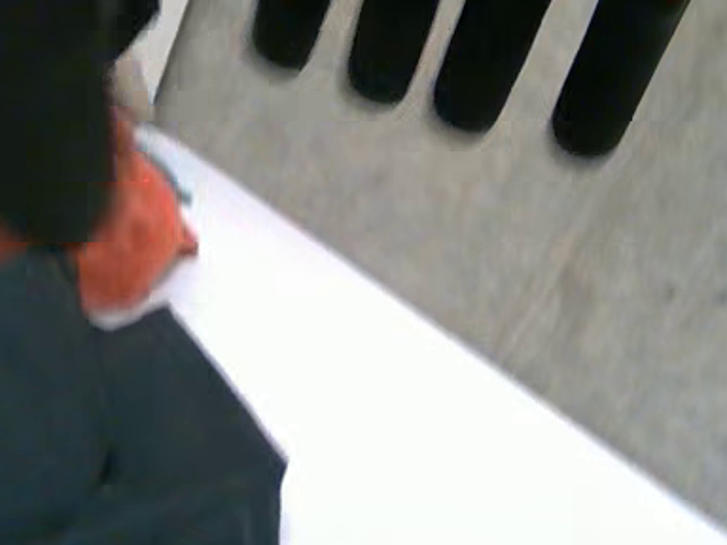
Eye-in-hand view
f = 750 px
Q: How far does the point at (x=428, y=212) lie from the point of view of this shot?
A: 78.1cm
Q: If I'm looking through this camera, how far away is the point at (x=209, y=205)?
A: 81.2cm
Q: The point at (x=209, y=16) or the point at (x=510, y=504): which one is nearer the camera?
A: The point at (x=510, y=504)
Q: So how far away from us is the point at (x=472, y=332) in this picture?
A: 76.6cm
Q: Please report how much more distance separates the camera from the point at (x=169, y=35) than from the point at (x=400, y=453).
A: 40.1cm
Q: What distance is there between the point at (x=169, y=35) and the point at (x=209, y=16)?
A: 5.8cm
